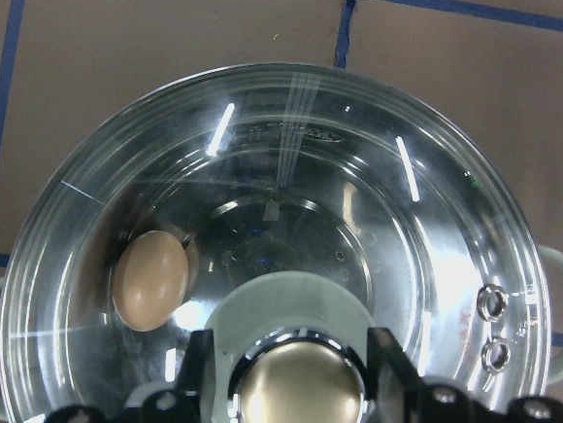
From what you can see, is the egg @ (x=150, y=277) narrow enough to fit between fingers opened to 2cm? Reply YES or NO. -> NO
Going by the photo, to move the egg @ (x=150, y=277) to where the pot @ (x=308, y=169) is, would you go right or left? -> right
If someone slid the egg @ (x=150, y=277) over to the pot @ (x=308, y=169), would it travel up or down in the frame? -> up
